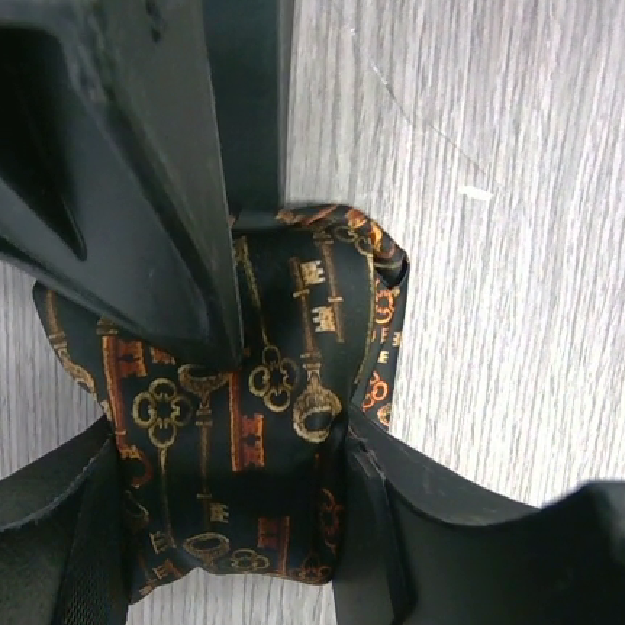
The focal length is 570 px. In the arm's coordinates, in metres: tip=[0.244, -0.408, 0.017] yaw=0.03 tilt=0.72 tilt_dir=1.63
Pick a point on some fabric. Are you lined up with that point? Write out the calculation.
Fabric: at (231, 463)
Where the gripper would land if it went straight down: (238, 397)
Offset right in the picture: about 0.000 m
Offset up in the picture: about -0.002 m
Picture right, in the arm's axes = (cos(yaw), sin(yaw)) = (cos(0.03), sin(0.03)) = (1.000, 0.030)
Picture up, in the arm's axes = (-sin(yaw), cos(yaw)) = (-0.030, 1.000)
Move = offset right * picture right + offset up * picture up = 0.000 * (1.000, 0.030) + (-0.002) * (-0.030, 1.000) = (0.000, -0.002) m
Target = tip + move = (0.244, -0.408) + (0.000, -0.002) = (0.244, -0.410) m
Length of the move = sqrt(0.000^2 + (-0.002)^2) = 0.002 m
Lined up (within 0.02 m)? 0.002 < 0.02, so yes
